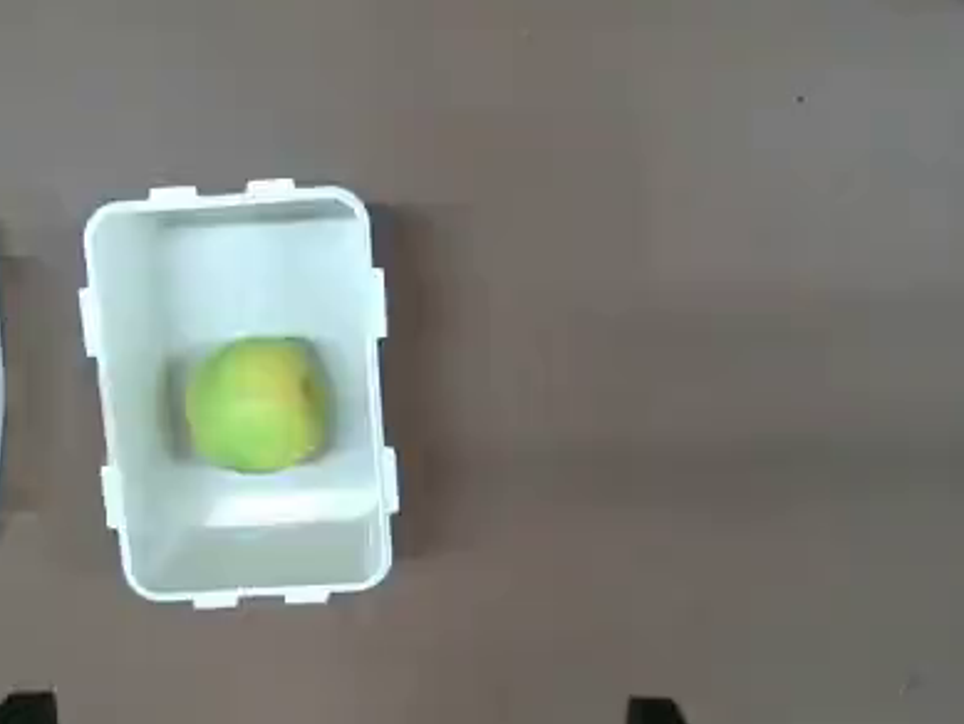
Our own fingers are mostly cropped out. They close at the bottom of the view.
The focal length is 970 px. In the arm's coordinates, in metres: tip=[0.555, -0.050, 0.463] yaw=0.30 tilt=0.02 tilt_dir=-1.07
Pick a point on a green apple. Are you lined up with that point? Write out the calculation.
Green apple: pixel (258, 392)
Going straight down, the gripper lands at: (394, 372)
Offset right in the image ≈ -0.078 m
Offset up in the image ≈ -0.005 m
Image right, in the arm's axes = (cos(yaw), sin(yaw)) = (cos(0.30), sin(0.30)) = (0.955, 0.296)
Image up, in the arm's axes = (-sin(yaw), cos(yaw)) = (-0.296, 0.955)
Move = offset right * image right + offset up * image up = -0.078 * (0.955, 0.296) + (-0.005) * (-0.296, 0.955) = (-0.073, -0.028) m
Goal = tip + move = (0.555, -0.050) + (-0.073, -0.028) = (0.482, -0.078) m
Length of the move = sqrt((-0.073)^2 + (-0.028)^2) = 0.078 m
Lined up (within 0.02 m)? 0.078 >= 0.02, so no
